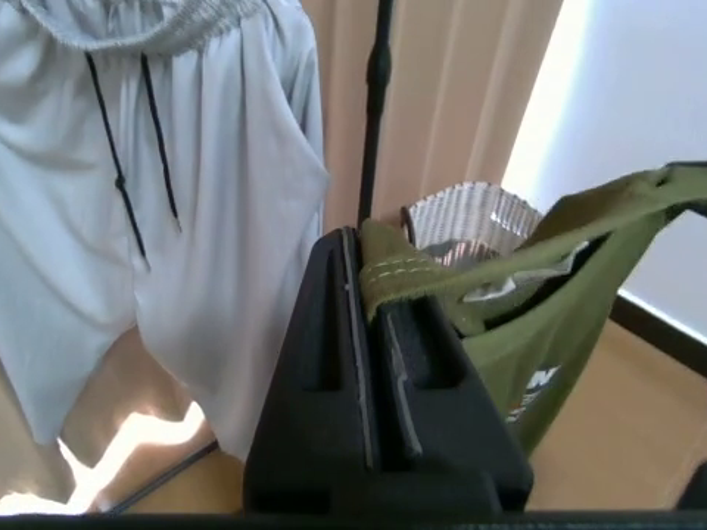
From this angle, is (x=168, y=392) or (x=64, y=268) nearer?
(x=64, y=268)

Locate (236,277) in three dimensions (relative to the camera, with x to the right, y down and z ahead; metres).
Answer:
(-0.142, 0.015, 0.568)

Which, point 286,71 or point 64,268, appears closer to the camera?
point 286,71

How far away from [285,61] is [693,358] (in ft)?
4.869

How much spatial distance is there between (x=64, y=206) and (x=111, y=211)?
56mm

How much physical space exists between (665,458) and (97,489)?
1295 mm

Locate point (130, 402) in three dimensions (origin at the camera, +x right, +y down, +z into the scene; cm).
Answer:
(-45.0, 27.7, 93.0)

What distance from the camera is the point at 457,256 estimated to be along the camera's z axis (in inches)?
48.75

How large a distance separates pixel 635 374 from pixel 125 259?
1351mm

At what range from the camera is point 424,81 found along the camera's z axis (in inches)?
40.07

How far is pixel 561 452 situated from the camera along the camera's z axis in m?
1.166

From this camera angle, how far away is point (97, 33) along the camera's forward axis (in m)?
0.429

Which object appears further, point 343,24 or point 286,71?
point 343,24

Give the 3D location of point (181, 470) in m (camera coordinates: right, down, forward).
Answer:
(-0.361, 0.431, 0.977)

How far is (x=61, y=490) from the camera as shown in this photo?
2.928ft

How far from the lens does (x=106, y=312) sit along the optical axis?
0.703 m

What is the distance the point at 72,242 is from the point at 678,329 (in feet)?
5.017

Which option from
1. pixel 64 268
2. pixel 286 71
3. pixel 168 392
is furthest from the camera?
pixel 168 392

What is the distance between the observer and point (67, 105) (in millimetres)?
499

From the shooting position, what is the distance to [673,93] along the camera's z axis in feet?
3.724

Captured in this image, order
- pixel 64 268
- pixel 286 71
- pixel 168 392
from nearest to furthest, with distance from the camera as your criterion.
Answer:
pixel 286 71, pixel 64 268, pixel 168 392

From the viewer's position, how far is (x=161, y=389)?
0.979 m

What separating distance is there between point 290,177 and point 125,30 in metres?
0.197
